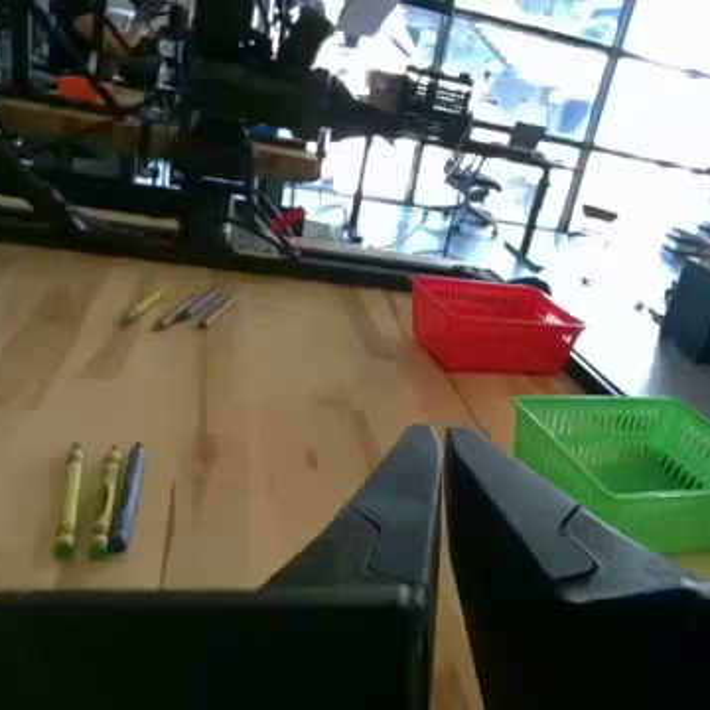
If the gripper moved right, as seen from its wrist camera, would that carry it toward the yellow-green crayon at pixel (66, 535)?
no
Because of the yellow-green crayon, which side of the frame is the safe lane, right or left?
right
